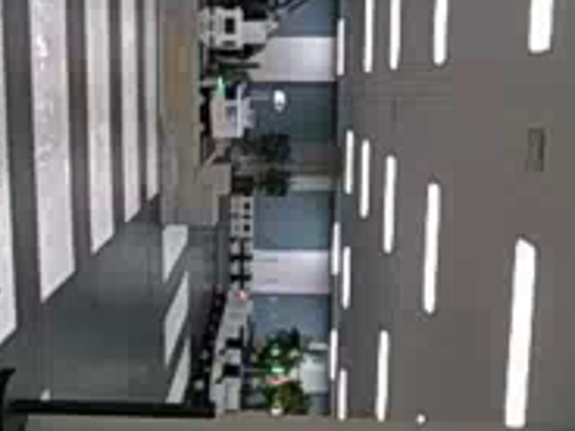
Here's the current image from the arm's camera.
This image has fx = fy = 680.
Along the camera's viewing axis, the spot at pixel x=73, y=148 is 3.69 m out.
From the camera's viewpoint, the farther of the spot at pixel x=85, y=70 and the spot at pixel x=226, y=14 is the spot at pixel x=226, y=14.
The direct distance between the spot at pixel x=126, y=345 and the spot at pixel x=73, y=148 works out to 2.06 m.
From the viewpoint of this photo, the spot at pixel x=126, y=345 is 5.21 m away.
Looking through the camera, the spot at pixel x=539, y=198 is about 4.16 m away.
From the spot at pixel x=226, y=14 to the spot at pixel x=539, y=76 it is 5.59 m.
The estimated depth of the spot at pixel x=404, y=220 from the camera is 7.98 m.
The distance separating the spot at pixel x=539, y=198 and the spot at pixel x=404, y=220 is roughly 3.83 m.
